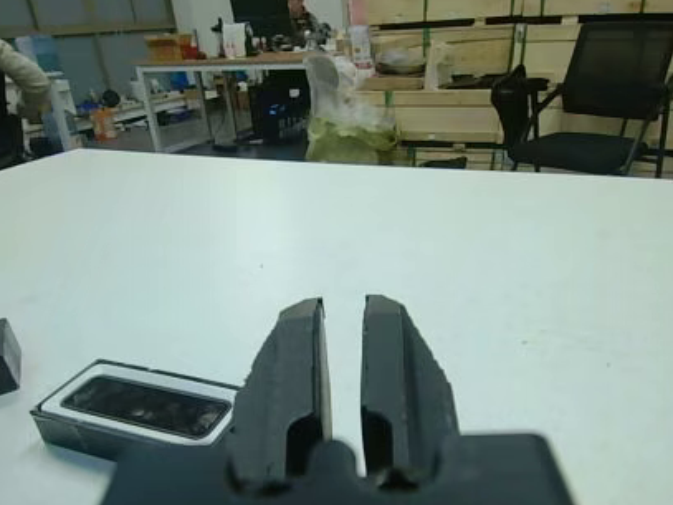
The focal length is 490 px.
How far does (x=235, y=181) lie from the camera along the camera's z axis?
694 mm

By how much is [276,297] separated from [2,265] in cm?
27.8

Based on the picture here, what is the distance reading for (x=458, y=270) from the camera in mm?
408

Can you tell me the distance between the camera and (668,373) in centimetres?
26.8

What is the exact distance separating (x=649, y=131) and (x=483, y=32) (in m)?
0.957

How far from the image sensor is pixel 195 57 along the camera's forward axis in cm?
365.4

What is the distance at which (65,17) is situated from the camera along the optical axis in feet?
13.680

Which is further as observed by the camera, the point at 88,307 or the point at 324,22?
the point at 324,22

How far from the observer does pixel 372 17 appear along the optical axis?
2926 mm

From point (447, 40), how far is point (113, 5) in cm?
316.8

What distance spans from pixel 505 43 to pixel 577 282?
8.461ft

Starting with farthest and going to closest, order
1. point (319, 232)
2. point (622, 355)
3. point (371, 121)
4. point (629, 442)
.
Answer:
point (371, 121)
point (319, 232)
point (622, 355)
point (629, 442)

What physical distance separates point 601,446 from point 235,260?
12.90 inches

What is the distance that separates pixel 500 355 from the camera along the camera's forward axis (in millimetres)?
295

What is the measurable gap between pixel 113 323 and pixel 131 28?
16.500ft

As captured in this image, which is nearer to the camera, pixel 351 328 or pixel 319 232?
pixel 351 328

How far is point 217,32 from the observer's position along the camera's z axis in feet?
11.916

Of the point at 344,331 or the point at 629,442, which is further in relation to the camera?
the point at 344,331

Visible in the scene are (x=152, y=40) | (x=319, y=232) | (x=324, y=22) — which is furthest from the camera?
(x=324, y=22)

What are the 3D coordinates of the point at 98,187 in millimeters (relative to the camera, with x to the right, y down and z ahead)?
(-326, -86, 702)

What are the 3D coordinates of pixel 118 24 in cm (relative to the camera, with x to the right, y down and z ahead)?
(-185.4, -191.4, 455.0)

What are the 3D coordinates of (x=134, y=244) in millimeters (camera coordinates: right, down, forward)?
(-201, -7, 500)

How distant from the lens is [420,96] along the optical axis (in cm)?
265.0
